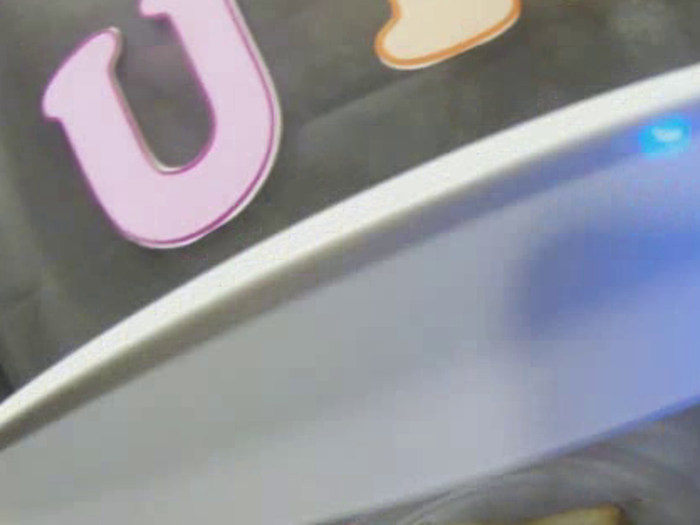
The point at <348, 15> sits 405 mm from the camera.
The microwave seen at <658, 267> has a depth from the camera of 47 mm.
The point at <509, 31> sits 387 mm from the camera.
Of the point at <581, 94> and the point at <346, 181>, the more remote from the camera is the point at <346, 181>.
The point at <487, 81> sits 405 mm from the camera.
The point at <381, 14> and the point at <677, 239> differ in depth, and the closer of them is the point at <677, 239>.
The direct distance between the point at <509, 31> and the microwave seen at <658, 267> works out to 410 mm.
